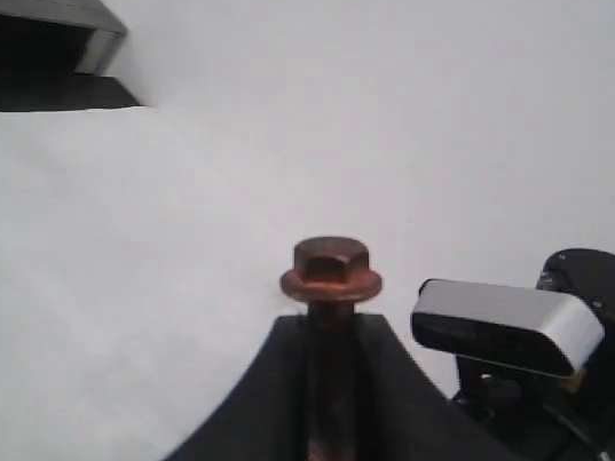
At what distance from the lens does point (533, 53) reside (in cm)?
50.5

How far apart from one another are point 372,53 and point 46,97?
1.187 ft

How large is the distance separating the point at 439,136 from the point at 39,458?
1.406 feet

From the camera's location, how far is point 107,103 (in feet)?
2.300

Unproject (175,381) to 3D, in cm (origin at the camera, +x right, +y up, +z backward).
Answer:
(-10.5, -12.1, -46.6)

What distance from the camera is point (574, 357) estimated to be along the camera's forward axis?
0.691 feet

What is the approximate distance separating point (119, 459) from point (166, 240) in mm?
228

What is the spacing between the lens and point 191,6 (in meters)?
0.685

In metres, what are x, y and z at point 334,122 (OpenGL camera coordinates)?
(0.030, 0.119, -0.618)

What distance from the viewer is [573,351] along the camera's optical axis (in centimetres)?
21.1

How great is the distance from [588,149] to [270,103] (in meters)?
0.341

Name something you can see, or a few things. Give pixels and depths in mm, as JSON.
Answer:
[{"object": "copper-coloured bolt", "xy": [331, 275], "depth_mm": 102}]

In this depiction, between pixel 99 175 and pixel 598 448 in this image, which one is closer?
pixel 598 448

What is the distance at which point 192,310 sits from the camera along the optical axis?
529 millimetres

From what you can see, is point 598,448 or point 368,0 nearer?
point 598,448

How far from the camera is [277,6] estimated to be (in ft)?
2.057

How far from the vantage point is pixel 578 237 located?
52.2cm

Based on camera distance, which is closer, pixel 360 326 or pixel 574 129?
pixel 360 326
